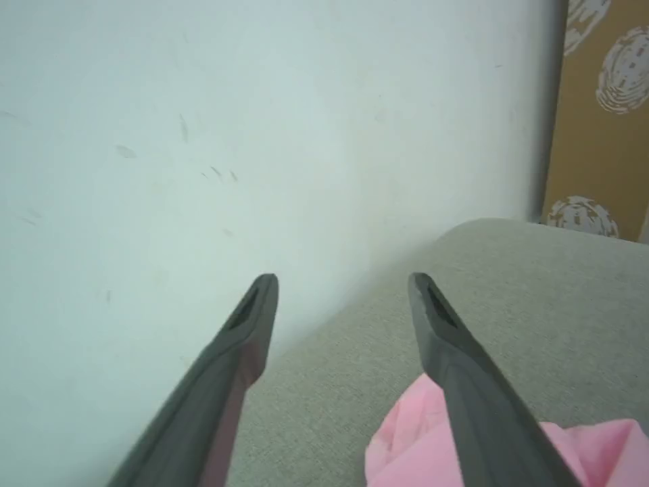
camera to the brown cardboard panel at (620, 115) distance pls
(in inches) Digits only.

27.4

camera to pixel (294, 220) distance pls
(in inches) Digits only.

18.5

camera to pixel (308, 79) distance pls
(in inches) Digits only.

16.2

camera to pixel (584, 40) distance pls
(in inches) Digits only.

26.7

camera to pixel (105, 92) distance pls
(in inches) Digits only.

12.3

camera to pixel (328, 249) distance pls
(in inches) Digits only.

20.6

